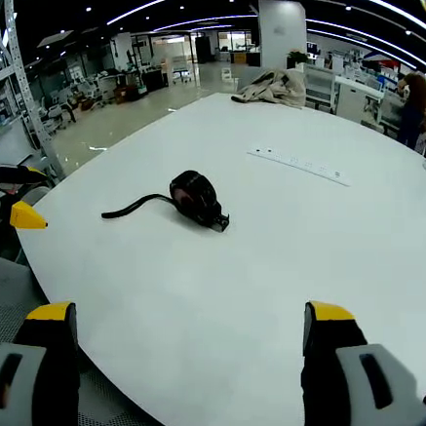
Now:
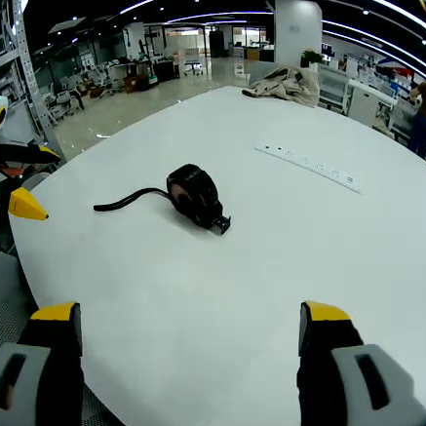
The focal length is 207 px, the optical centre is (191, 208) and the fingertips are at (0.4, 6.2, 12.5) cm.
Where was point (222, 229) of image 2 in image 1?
[222, 226]
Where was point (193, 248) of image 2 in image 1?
[196, 248]
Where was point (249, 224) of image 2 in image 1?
[247, 224]
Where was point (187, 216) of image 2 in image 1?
[190, 218]
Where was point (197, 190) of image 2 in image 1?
[198, 193]
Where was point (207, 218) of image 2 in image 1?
[208, 218]
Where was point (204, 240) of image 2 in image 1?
[206, 238]
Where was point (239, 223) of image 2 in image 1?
[238, 224]
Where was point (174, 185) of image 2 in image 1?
[177, 190]
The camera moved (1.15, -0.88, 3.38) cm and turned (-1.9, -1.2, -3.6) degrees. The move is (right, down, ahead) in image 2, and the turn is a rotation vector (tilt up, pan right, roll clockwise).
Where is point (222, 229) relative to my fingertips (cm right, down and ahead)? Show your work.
Match in image 1: (222, 226)
Lens distortion: small
With the camera's turn undone = (222, 226) rotated by (1.9, 1.2, 3.6) degrees = (225, 221)
Parallax in y = 221 − 229 = -8 px, too small to triangulate
Depth ≈ 31.5 cm
Right of the camera = (x − centre x) × depth ÷ focal length = (222 − 191) × 31.5 ÷ 207 = 4.7 cm
Down from the camera = (y − centre y) × depth ÷ focal length = (229 − 208) × 31.5 ÷ 207 = 3.2 cm
From the fingertips = (right, down, depth) − fingertips = (4.7, 3.2, 31.5) − (0.4, 6.2, 12.5) = (4.3, -3.0, 19.0) cm
Between the fingers? no
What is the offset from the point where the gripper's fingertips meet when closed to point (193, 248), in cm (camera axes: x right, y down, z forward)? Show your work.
Match in image 1: (196, 248)
Lens distortion: too large to triangulate
Depth ≈ 31.0 cm
Right of the camera = (x − centre x) × depth ÷ focal length = (193 − 191) × 31.0 ÷ 207 = 0.3 cm
Down from the camera = (y − centre y) × depth ÷ focal length = (248 − 208) × 31.0 ÷ 207 = 6.0 cm
From the fingertips = (right, down, depth) − fingertips = (0.3, 6.0, 31.0) − (0.4, 6.2, 12.5) = (-0.1, -0.2, 18.5) cm
Between the fingers? no
